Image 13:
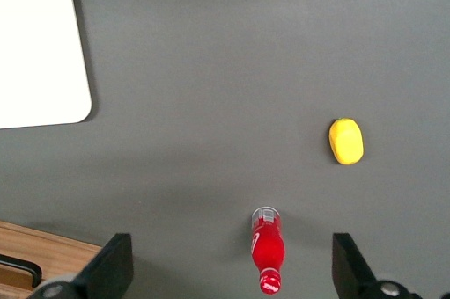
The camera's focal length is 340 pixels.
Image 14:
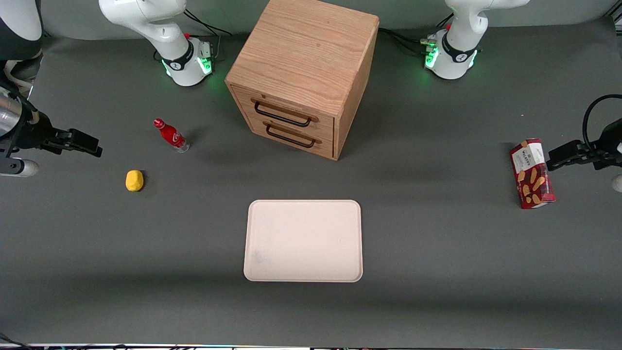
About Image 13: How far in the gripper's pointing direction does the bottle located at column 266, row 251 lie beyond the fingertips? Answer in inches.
12.7 inches
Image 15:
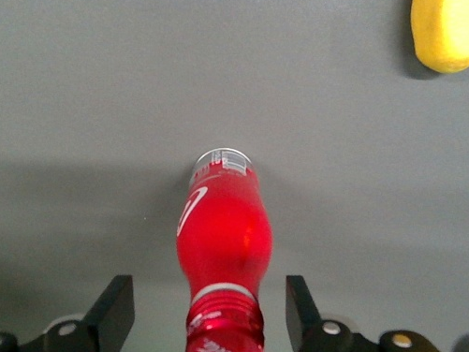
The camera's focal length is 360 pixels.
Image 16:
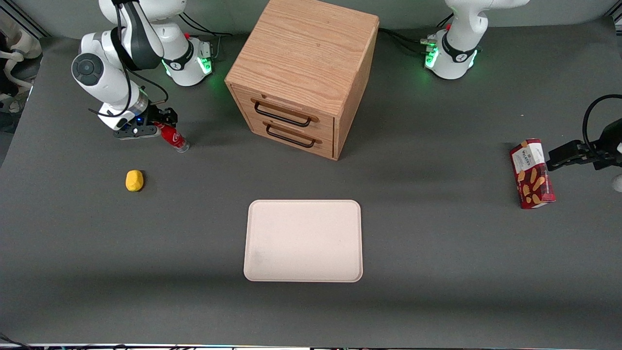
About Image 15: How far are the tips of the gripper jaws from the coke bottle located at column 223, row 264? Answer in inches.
0.7 inches
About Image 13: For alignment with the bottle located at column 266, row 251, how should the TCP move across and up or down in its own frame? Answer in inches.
1.3 inches right / 7.0 inches down
